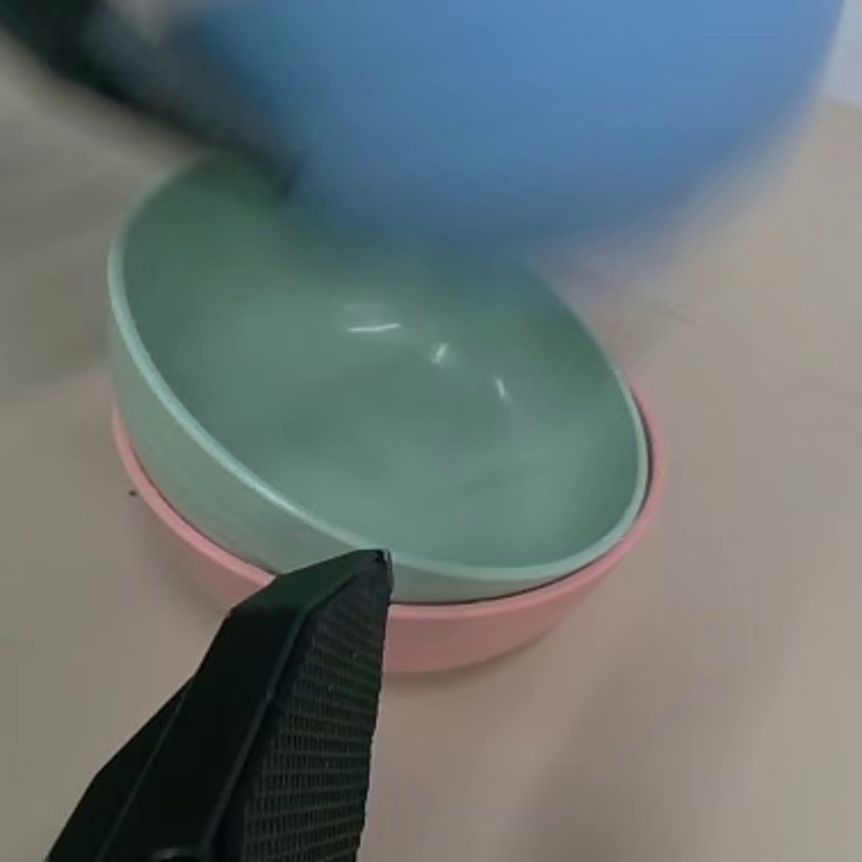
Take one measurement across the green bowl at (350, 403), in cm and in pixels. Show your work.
True size: about 11.9 cm
Endpoints: (111, 318), (640, 506)
Size in the image = sqrt((640 - 111)^2 + (506 - 318)^2) = 561 px
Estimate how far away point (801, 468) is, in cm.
32.8
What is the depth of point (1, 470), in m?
0.235
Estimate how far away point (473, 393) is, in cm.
27.1
